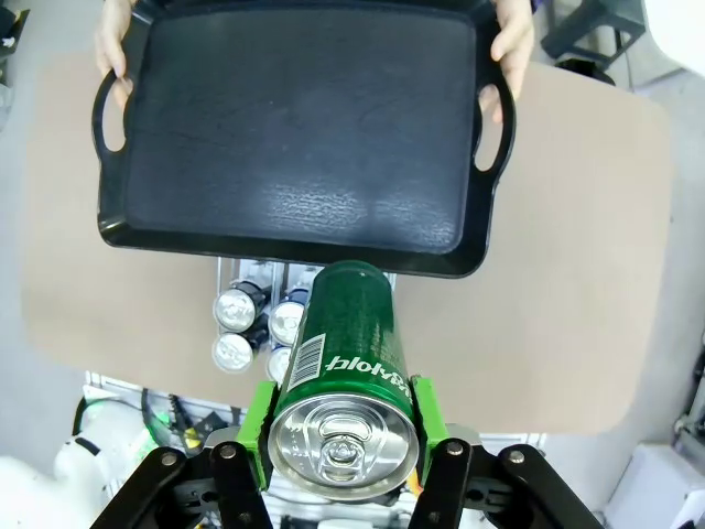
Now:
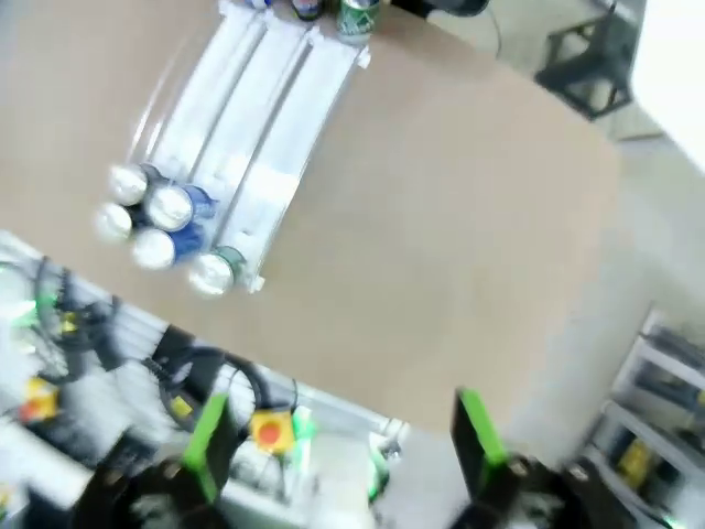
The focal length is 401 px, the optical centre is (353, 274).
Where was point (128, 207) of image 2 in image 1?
[242, 332]
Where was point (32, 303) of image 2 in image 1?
[146, 431]
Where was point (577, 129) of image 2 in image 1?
[622, 101]
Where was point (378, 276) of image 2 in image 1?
[494, 312]
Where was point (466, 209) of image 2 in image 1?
[555, 221]
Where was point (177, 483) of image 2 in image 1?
on the gripper
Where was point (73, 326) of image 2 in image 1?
[195, 442]
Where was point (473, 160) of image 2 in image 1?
[546, 171]
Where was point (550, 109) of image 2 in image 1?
[596, 94]
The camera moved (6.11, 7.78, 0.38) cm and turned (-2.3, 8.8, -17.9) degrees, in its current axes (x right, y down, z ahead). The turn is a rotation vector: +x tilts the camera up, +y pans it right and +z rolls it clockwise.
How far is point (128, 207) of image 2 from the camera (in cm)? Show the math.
Match in image 1: (242, 332)
Lens distortion: too large to triangulate
Depth by eye ≈ 43.4 cm
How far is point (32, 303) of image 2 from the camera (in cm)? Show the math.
Match in image 1: (146, 431)
Lens distortion: too large to triangulate
Depth by eye ≈ 67.2 cm
